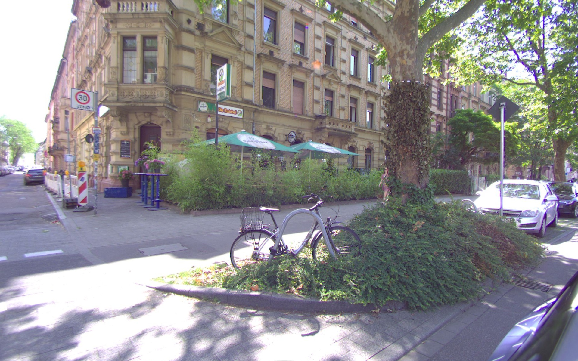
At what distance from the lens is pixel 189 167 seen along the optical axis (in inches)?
411

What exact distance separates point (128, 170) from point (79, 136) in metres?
17.0

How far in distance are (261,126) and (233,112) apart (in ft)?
7.18

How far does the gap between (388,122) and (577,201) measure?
38.5 feet

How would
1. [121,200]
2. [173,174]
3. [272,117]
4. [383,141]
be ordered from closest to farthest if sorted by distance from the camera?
[383,141]
[173,174]
[121,200]
[272,117]

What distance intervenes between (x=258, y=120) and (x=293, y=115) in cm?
277

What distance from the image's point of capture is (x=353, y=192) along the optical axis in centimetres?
1430

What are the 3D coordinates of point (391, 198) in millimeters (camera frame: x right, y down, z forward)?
(2039, 398, 5707)

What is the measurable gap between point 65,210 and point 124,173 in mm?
4385

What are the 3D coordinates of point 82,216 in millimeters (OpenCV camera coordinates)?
(-5911, 1115, 8742)

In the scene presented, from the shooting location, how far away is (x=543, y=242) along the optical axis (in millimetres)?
7057

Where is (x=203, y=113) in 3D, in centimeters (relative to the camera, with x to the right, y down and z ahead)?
(-420, -317, 1543)

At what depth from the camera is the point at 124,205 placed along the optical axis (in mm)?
11343

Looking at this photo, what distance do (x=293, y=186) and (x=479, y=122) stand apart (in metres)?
20.9

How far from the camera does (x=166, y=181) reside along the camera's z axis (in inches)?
441

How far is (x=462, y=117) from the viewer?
24.7 meters

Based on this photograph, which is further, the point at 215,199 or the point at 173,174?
the point at 173,174

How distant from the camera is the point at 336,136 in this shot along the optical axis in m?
22.5

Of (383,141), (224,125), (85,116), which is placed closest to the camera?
(383,141)

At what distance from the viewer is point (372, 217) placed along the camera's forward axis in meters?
5.21

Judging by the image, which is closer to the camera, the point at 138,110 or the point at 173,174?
the point at 173,174

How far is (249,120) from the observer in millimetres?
17206

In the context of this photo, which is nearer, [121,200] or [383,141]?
[383,141]
